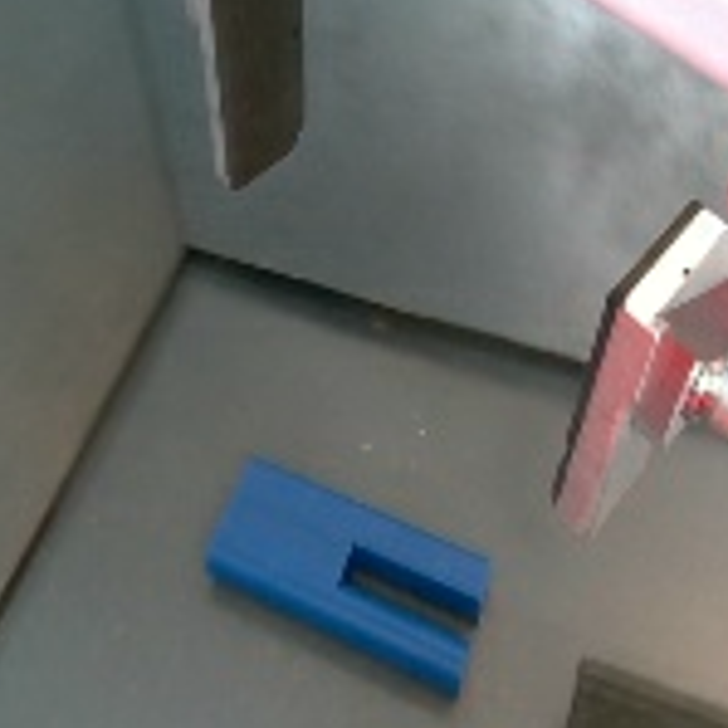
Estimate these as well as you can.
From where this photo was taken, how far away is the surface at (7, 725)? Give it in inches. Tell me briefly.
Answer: From where the picture was taken, the surface at (7, 725) is about 10.2in away.
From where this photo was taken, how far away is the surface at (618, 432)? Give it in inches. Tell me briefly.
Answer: From where the picture was taken, the surface at (618, 432) is about 4.7in away.
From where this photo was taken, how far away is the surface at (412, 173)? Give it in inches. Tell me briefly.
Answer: From where the picture was taken, the surface at (412, 173) is about 13.7in away.
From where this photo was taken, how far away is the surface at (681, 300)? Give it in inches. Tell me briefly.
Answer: From where the picture was taken, the surface at (681, 300) is about 4.1in away.
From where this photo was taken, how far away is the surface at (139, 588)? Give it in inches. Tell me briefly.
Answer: From where the picture was taken, the surface at (139, 588) is about 11.3in away.
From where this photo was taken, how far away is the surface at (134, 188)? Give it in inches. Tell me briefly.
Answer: From where the picture was taken, the surface at (134, 188) is about 14.1in away.
